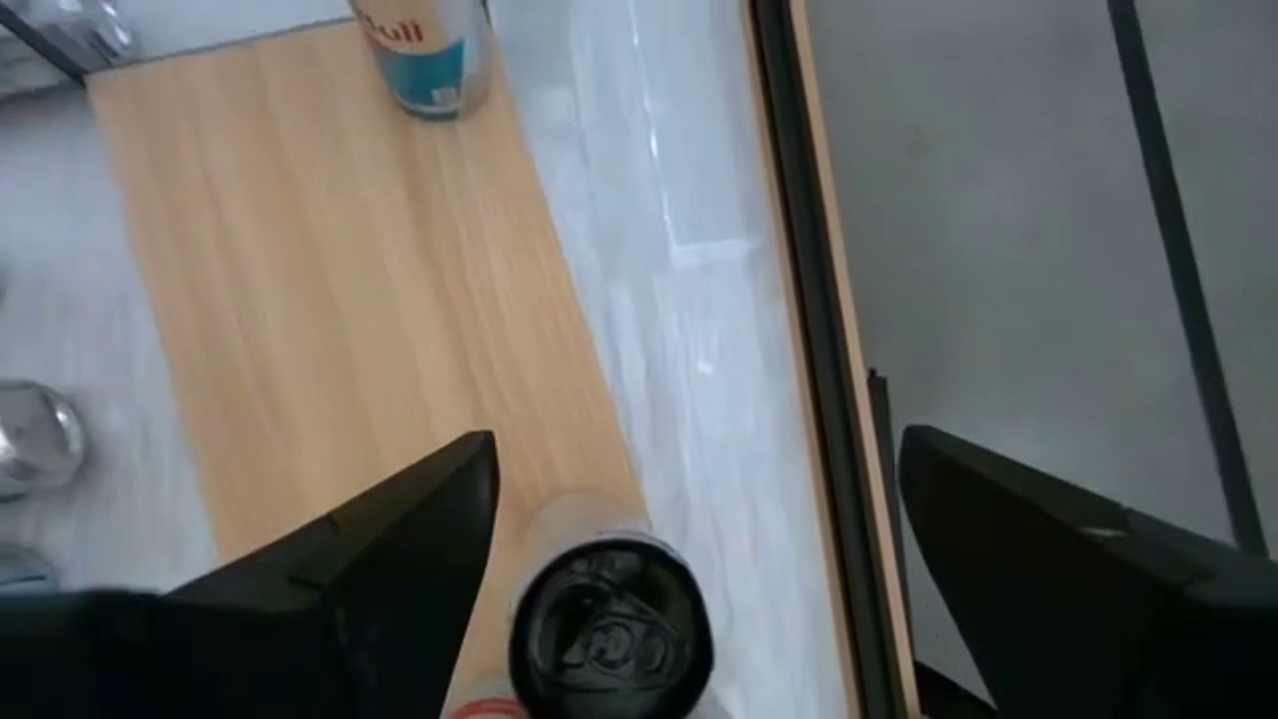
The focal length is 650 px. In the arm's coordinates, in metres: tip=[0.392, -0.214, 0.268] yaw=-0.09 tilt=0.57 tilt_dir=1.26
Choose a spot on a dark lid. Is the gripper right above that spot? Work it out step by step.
Dark lid: pixel (610, 632)
Where the gripper would land: (594, 481)
Offset right in the picture ≈ -0.008 m, ignoring height (the point only appears right of the landing spot because of the viewpoint)
Offset up in the picture ≈ -0.039 m
Picture right, in the arm's axes = (cos(yaw), sin(yaw)) = (cos(-0.09), sin(-0.09)) = (0.996, -0.090)
Picture up, in the arm's axes = (-sin(yaw), cos(yaw)) = (0.090, 0.996)
Move = offset right × picture right + offset up × picture up = -0.008 × (0.996, -0.090) + (-0.039) × (0.090, 0.996) = (-0.011, -0.038) m
New position = tip + move = (0.392, -0.214) + (-0.011, -0.038) = (0.381, -0.252) m
Distance to move = √((-0.011)² + (-0.038)²) = 0.040 m
Lined up (within 0.02 m)? 0.040 ≥ 0.02, so no
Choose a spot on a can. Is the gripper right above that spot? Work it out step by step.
Can: pixel (428, 32)
Where the gripper would land: (594, 481)
Offset right in the picture ≈ -0.075 m
Offset up in the picture ≈ 0.174 m
Picture right, in the arm's axes = (cos(yaw), sin(yaw)) = (cos(-0.09), sin(-0.09)) = (0.996, -0.090)
Picture up, in the arm's axes = (-sin(yaw), cos(yaw)) = (0.090, 0.996)
Move = offset right × picture right + offset up × picture up = -0.075 × (0.996, -0.090) + 0.174 × (0.090, 0.996) = (-0.059, 0.180) m
New position = tip + move = (0.392, -0.214) + (-0.059, 0.180) = (0.333, -0.034) m
Distance to move = √((-0.059)² + 0.180²) = 0.189 m
Lined up (within 0.02 m)? 0.189 ≥ 0.02, so no
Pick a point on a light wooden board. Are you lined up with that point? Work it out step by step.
Light wooden board: pixel (348, 246)
Where the gripper would land: (594, 481)
Offset right in the picture ≈ -0.125 m
Offset up in the picture ≈ 0.114 m
Picture right, in the arm's axes = (cos(yaw), sin(yaw)) = (cos(-0.09), sin(-0.09)) = (0.996, -0.090)
Picture up, in the arm's axes = (-sin(yaw), cos(yaw)) = (0.090, 0.996)
Move = offset right × picture right + offset up × picture up = -0.125 × (0.996, -0.090) + 0.114 × (0.090, 0.996) = (-0.114, 0.125) m
New position = tip + move = (0.392, -0.214) + (-0.114, 0.125) = (0.278, -0.089) m
Distance to move = √((-0.114)² + 0.125²) = 0.169 m
Lined up (within 0.02 m)? 0.169 ≥ 0.02, so no
